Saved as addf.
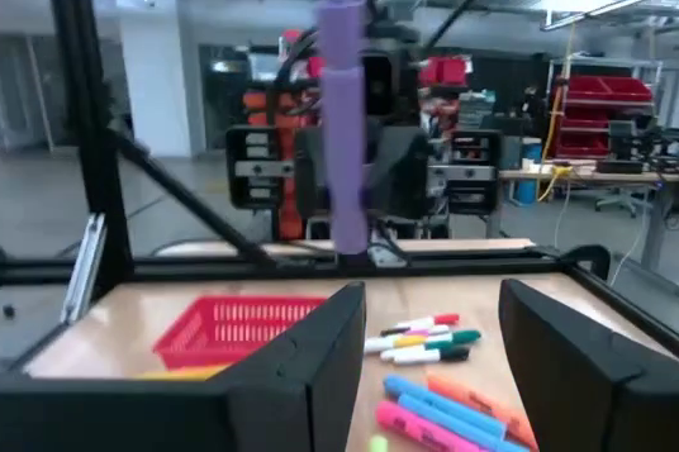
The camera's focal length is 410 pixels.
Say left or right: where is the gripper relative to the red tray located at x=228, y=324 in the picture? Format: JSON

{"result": "right"}

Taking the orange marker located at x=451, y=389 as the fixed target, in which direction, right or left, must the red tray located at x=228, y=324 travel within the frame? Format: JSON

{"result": "right"}

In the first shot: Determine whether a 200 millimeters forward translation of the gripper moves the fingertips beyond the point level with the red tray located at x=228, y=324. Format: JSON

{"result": false}

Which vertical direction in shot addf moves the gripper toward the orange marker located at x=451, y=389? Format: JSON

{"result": "down"}

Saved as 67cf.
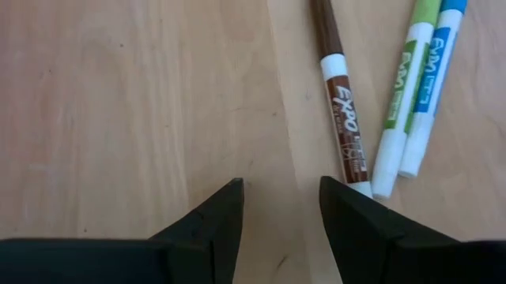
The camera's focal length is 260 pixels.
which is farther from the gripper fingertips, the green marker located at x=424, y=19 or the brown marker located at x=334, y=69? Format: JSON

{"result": "green marker"}

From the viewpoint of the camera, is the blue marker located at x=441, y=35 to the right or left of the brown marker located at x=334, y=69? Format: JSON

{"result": "right"}

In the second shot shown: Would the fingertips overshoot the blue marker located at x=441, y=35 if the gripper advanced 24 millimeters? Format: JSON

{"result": false}

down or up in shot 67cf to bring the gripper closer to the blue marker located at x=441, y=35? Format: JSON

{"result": "up"}

